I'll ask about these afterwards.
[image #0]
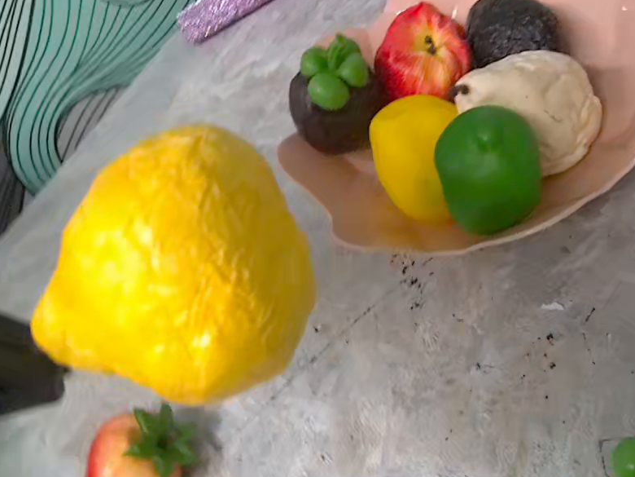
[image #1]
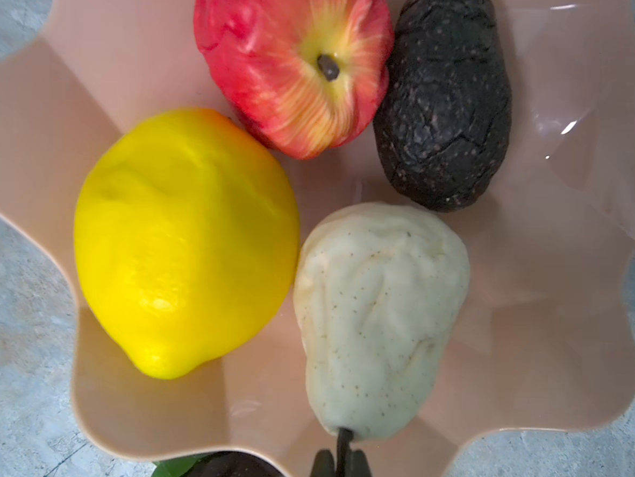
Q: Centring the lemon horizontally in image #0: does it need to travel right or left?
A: Right
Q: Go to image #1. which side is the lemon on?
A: Left
